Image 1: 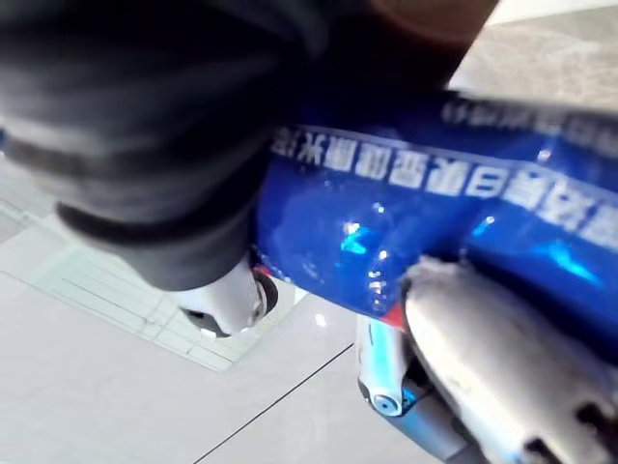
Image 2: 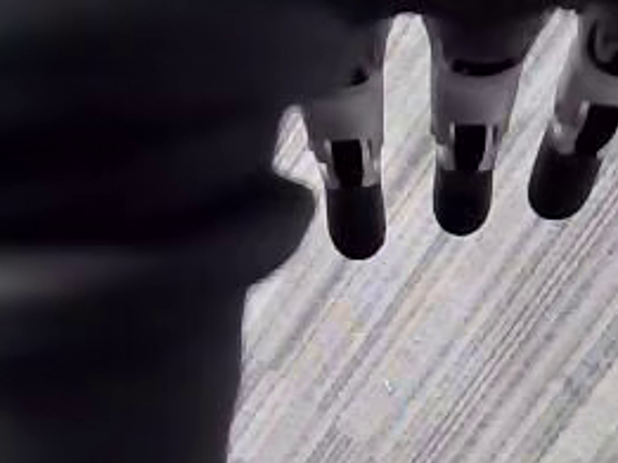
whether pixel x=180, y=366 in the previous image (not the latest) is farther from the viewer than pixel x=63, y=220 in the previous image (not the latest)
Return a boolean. True
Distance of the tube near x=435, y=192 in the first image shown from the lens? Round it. Roughly 6 centimetres.
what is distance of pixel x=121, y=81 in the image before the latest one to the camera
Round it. About 5 centimetres.
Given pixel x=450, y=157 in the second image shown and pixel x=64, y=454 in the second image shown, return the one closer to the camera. Pixel x=64, y=454 in the second image shown, I think.
